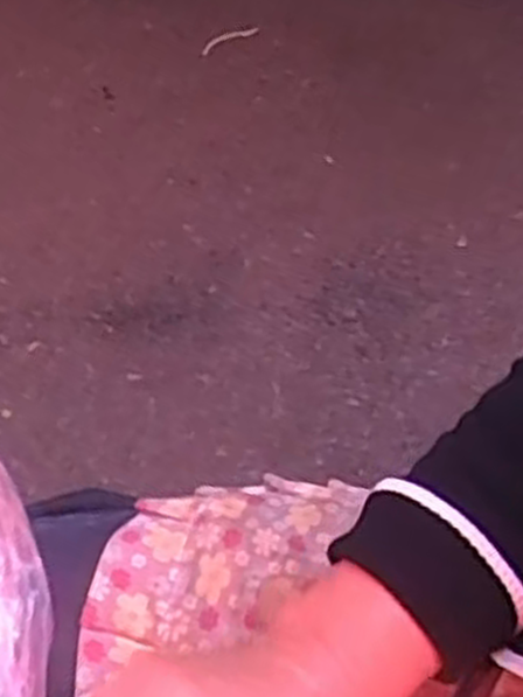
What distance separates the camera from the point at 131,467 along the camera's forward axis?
1026 millimetres

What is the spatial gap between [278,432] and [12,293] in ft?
1.178

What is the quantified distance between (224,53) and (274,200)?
28.0 centimetres

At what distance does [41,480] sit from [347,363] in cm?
36.4

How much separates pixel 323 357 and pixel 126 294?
0.805ft

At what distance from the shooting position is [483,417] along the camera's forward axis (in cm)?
43.7

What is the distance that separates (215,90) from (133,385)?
0.460 meters

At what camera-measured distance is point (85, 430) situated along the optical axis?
1.043 m

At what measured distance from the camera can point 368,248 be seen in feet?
3.872

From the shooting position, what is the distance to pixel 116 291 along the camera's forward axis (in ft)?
3.689

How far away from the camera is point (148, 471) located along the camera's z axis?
1.021 meters

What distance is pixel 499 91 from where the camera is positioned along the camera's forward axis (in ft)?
4.251

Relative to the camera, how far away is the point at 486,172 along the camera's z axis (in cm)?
124.0

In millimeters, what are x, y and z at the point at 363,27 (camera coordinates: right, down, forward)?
(154, -478, 1362)

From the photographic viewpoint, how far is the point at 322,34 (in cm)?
135.1

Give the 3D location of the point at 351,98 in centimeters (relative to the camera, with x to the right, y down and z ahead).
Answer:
(12.6, -34.6, 127.7)

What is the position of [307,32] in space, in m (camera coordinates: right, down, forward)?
(0.070, -0.468, 1.348)
